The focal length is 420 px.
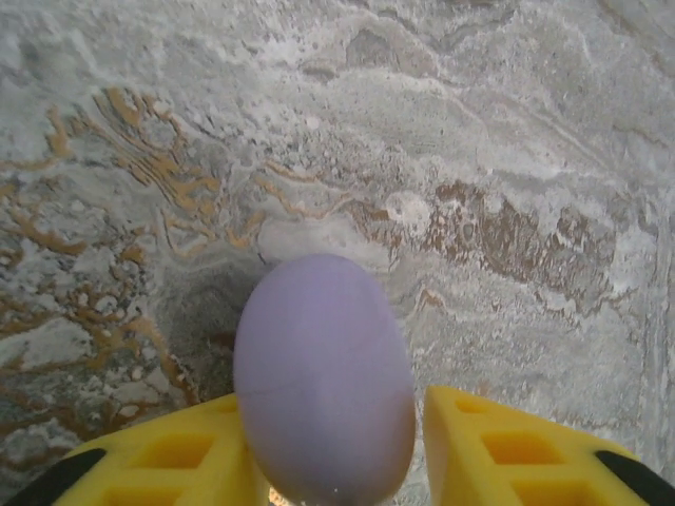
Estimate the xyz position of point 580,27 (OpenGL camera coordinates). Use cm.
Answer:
(10.7, 10.1, -18.4)

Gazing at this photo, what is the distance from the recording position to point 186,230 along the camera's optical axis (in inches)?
3.45

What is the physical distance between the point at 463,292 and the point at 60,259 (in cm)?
10.9

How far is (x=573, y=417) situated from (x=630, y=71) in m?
0.175

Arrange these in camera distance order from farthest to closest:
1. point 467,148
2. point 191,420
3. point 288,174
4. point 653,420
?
point 653,420
point 467,148
point 288,174
point 191,420

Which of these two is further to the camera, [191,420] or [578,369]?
[578,369]

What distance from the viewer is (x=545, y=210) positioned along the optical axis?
0.533ft

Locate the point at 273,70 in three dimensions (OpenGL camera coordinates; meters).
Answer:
(-0.017, 0.045, -0.100)

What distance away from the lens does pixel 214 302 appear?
0.090 meters

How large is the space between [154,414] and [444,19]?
14.1 cm

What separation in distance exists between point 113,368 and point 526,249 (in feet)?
0.452

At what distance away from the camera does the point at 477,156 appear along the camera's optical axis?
0.462 feet

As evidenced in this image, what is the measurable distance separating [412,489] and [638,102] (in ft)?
0.725

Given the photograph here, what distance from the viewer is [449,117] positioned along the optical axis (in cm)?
13.4

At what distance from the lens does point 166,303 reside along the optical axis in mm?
85

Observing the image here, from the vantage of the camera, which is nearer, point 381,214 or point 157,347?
point 157,347

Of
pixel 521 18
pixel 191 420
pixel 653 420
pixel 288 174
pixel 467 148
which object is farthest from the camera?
pixel 653 420

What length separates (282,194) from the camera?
0.100 meters

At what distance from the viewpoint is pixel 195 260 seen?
0.088m

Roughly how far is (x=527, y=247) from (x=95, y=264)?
0.140m

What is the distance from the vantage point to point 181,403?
0.086 metres

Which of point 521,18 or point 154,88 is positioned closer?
point 154,88

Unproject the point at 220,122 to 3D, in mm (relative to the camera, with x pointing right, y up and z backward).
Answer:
(-27, 29, -93)
